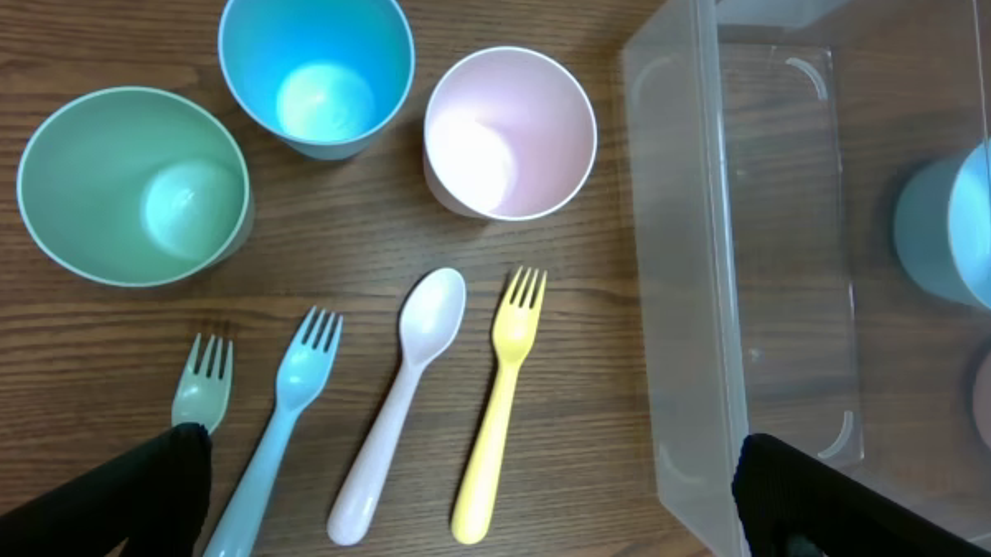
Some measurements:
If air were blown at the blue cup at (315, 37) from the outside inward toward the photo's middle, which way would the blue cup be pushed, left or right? right
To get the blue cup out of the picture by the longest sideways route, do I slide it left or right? right
